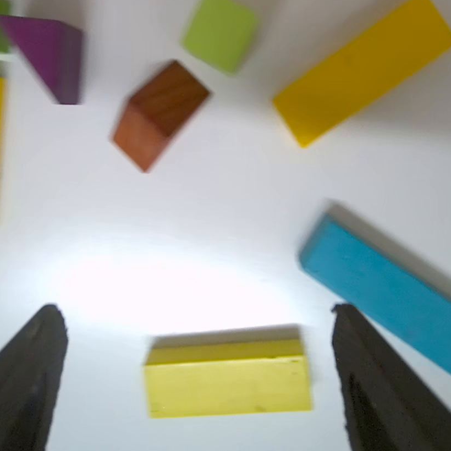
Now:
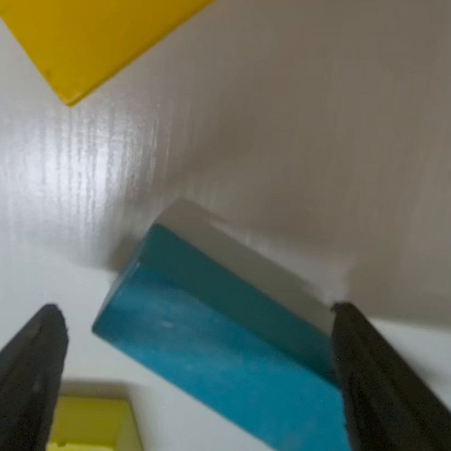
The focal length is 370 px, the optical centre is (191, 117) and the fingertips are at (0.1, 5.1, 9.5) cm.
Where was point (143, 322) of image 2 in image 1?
[330, 254]
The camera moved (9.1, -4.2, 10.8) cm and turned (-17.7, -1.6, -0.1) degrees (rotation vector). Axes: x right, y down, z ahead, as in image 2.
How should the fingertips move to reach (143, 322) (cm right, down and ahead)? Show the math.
Same point in image 1: (330, 254)
Lens distortion: small
With the camera's turn undone = (330, 254) rotated by (17.7, 1.6, 0.1) degrees = (333, 135)
Parallax in x = 333 - 143 = 190 px
Pixels from centre = 333 - 191 = 142 px
Depth = (focal length * move right - pixels from centre * move ahead) / parallax = (370 * 9.1 - 142 * 10.8) / 190 = (3367 - 1533.6) / 190 = 1833.4 / 190 = 9.6 cm
Right of the camera ~ -1.3 cm
Down from the camera ~ 5.0 cm
From the fingertips = (right, down, depth) - fingertips = (-1.3, 5.0, 9.6) - (0.1, 5.1, 9.5) = (-1.4, -0.1, 0.1) cm
Would the fingertips close on that exact spot? yes
